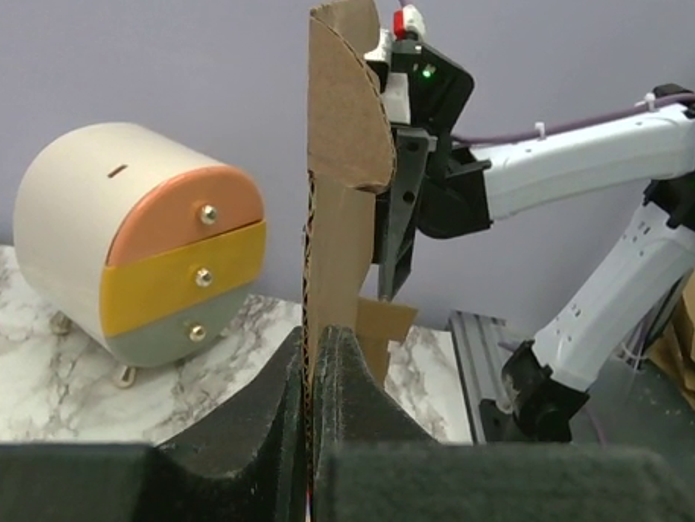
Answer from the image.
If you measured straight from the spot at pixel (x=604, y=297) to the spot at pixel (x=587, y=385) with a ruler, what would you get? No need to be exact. approximately 10 centimetres
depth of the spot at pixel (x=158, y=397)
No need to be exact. approximately 67 centimetres
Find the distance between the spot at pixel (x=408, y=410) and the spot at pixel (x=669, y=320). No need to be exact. approximately 48 centimetres
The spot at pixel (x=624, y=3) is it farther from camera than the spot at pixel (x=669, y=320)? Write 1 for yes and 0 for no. 0
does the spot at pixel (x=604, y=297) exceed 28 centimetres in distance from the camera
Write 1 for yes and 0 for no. 1
